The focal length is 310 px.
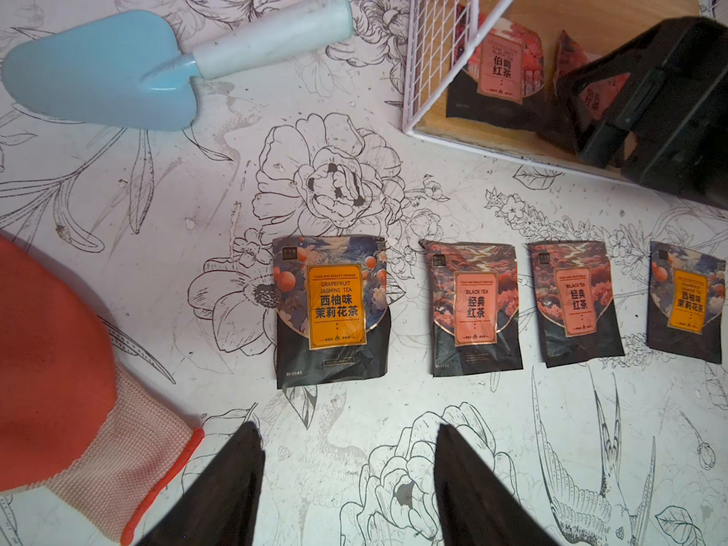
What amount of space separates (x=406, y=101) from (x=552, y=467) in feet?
0.913

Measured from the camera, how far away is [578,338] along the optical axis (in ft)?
0.827

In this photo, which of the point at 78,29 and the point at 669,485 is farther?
the point at 669,485

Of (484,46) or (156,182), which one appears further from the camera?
(484,46)

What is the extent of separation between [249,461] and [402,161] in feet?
0.659

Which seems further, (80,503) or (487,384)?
(487,384)

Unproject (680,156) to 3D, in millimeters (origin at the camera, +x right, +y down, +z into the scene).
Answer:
(148, -51, 150)

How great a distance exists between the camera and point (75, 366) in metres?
0.157

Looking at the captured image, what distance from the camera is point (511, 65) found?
9.16 inches

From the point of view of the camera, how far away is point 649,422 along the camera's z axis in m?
0.267

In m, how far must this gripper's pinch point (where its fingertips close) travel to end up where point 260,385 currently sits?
0.112

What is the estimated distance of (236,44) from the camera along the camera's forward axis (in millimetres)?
182

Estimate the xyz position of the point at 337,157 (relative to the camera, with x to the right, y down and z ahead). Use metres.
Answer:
(-0.020, -0.076, 0.214)

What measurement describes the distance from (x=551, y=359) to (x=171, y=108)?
31.3 cm

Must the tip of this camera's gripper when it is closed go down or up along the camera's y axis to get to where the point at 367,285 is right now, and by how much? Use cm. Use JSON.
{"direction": "up", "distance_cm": 4.1}

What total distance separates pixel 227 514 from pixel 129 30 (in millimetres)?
247

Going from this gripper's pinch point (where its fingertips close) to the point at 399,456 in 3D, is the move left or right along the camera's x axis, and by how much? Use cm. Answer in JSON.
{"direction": "right", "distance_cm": 2.7}

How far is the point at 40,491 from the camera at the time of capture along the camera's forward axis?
15.4 centimetres

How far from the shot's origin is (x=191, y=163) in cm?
18.8

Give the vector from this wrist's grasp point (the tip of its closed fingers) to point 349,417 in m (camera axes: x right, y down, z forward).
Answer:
(-0.006, 0.040, 0.106)

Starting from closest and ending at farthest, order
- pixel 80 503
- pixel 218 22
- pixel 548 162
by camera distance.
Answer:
pixel 80 503 → pixel 218 22 → pixel 548 162

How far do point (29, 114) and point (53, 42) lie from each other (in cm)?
4.1

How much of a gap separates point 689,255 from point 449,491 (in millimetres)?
346

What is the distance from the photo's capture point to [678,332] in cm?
28.1

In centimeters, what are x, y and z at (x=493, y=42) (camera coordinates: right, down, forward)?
(9.5, -16.0, 22.9)

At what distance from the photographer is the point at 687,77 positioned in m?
0.143

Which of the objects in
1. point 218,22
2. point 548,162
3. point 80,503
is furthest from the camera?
point 548,162
